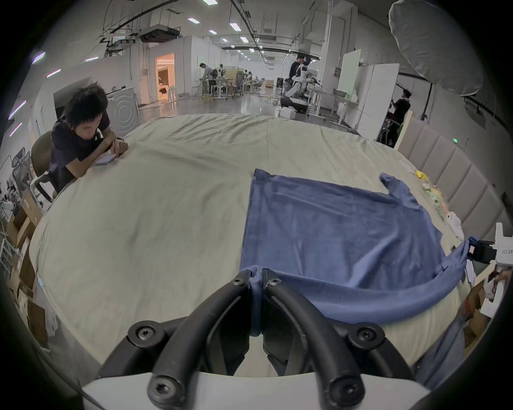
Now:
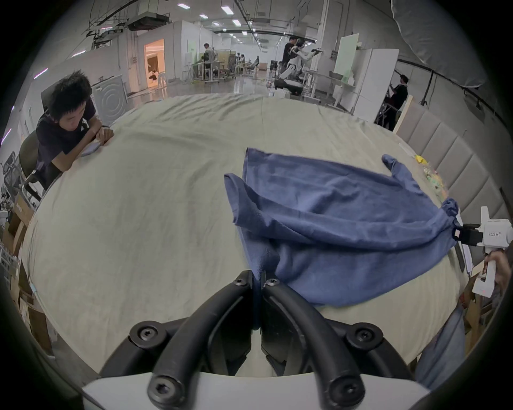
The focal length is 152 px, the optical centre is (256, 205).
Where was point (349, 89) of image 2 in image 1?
[353, 105]
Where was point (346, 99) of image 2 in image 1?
[349, 116]
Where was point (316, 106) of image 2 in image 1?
[318, 127]
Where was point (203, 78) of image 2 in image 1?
[212, 94]
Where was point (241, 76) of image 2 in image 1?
[248, 93]
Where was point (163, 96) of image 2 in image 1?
[173, 110]
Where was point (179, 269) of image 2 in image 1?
[193, 275]
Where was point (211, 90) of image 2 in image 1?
[220, 108]
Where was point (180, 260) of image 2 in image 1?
[194, 267]
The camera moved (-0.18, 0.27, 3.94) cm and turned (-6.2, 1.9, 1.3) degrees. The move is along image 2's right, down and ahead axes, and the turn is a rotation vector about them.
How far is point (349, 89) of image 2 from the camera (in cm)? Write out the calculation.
In image 1: (353, 105)
Lens distortion: too large to triangulate
Depth ≈ 251.2 cm
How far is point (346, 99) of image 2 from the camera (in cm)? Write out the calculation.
In image 1: (349, 116)
Lens distortion: too large to triangulate
Depth ≈ 277.7 cm
